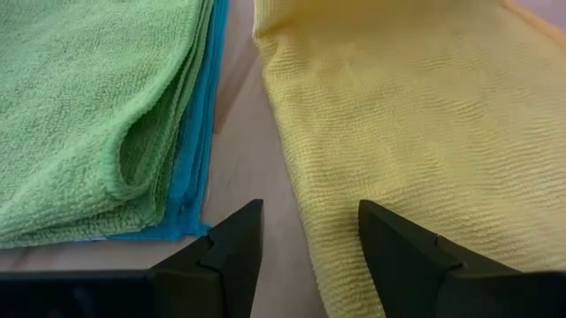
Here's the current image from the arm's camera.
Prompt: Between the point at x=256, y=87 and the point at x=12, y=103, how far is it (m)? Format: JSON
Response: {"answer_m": 0.113}

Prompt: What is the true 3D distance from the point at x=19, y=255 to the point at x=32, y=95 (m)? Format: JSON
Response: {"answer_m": 0.072}

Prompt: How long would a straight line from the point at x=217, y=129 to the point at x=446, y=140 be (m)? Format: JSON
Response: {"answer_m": 0.103}

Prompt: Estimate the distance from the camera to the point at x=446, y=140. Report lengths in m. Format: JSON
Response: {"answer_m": 0.116}

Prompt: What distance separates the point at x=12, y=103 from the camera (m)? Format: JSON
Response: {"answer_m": 0.130}

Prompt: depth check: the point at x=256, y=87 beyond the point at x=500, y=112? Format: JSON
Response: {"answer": true}

